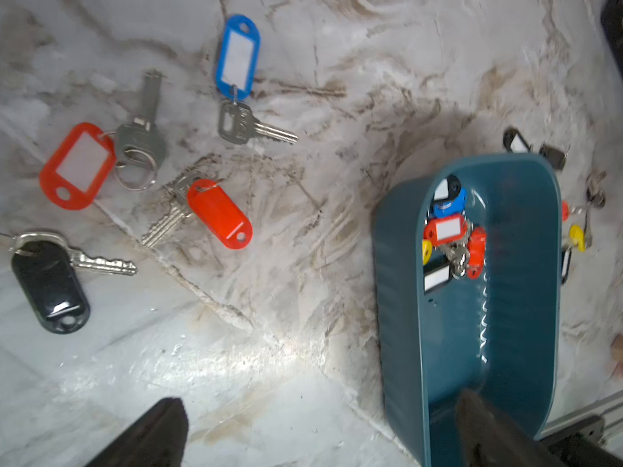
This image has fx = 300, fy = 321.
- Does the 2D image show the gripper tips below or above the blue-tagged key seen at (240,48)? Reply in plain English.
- The gripper tips appear below the blue-tagged key seen at (240,48) in the 2D image.
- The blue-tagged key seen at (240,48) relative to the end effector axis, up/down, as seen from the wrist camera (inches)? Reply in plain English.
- Moving 4.1 inches up aligns it.
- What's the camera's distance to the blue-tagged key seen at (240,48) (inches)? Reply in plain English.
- Somewhere near 7.1 inches.
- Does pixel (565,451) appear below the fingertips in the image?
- Yes.
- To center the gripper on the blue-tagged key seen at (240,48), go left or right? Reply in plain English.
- The answer is left.
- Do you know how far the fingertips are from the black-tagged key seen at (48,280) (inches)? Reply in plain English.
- The fingertips are 6.1 inches from the black-tagged key seen at (48,280).
